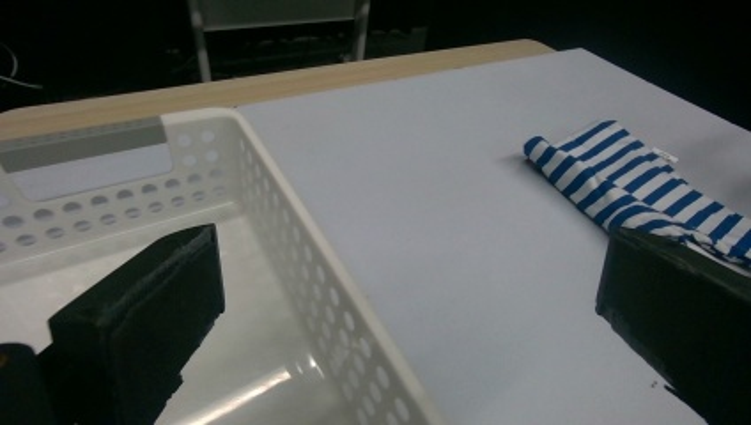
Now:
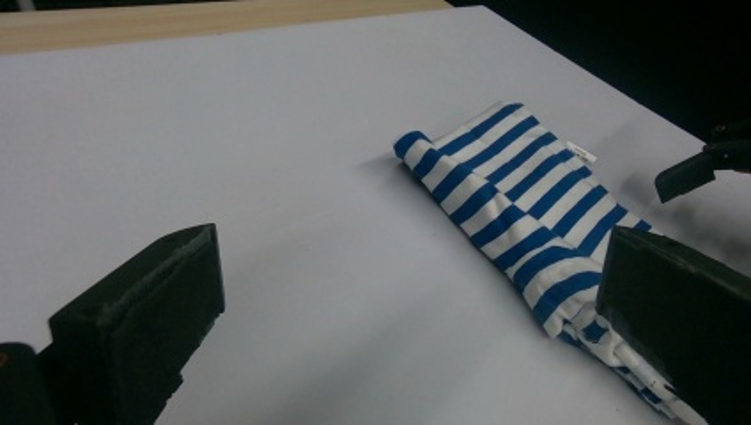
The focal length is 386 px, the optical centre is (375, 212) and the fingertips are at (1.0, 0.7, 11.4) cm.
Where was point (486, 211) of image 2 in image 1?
[588, 184]
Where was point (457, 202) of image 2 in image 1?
[567, 181]
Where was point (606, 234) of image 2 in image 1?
[685, 208]
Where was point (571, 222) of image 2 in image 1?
[656, 197]
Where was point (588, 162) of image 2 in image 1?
[671, 162]
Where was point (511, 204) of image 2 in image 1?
[606, 180]
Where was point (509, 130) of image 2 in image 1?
[605, 139]
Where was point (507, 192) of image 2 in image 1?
[604, 178]
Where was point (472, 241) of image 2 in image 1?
[577, 207]
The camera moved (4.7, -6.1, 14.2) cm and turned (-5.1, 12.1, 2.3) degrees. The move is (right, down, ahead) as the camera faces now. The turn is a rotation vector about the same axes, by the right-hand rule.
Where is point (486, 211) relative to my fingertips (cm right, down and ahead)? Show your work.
Same point in image 1: (588, 184)
Lens distortion: small
Corrected for the turn = (588, 184) rotated by (5.1, -12.1, -2.3) degrees = (491, 147)
Parallax in y = 147 − 211 = -64 px
Pixels from centre = 147 − 212 = -65 px
Depth = (focal length × move down − pixels from centre × move ahead) / parallax = (386 × (-6.1) − (-65) × 14.2) / (-64) = (-2354.6 − (-923)) / (-64) = -1431.6 / (-64) = 22.4 cm
Right of the camera = (x − centre x) × depth / focal length = (486 − 375) × 22.4 / 386 = 6.4 cm
Down from the camera = (y − centre y) × depth / focal length = (211 − 212) × 22.4 / 386 = -0.1 cm
From the fingertips = (right, down, depth) − fingertips = (6.4, -0.1, 22.4) − (1.0, 0.7, 11.4) = (5.4, -0.8, 11.0) cm
Is that point where the fingertips would close? no
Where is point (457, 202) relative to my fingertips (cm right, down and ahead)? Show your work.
Same point in image 1: (567, 181)
Lens distortion: small
Corrected for the turn = (567, 181) rotated by (5.1, -12.1, -2.3) degrees = (473, 144)
Parallax in y = 144 − 202 = -58 px
Pixels from centre = 144 − 212 = -68 px
Depth = (focal length × move down − pixels from centre × move ahead) / parallax = (386 × (-6.1) − (-68) × 14.2) / (-58) = (-2354.6 − (-965.6)) / (-58) = -1389 / (-58) = 23.9 cm
Right of the camera = (x − centre x) × depth / focal length = (457 − 375) × 23.9 / 386 = 5.1 cm
Down from the camera = (y − centre y) × depth / focal length = (202 − 212) × 23.9 / 386 = -0.6 cm
From the fingertips = (right, down, depth) − fingertips = (5.1, -0.6, 23.9) − (1.0, 0.7, 11.4) = (4.1, -1.3, 12.5) cm
Is that point where the fingertips would close? no
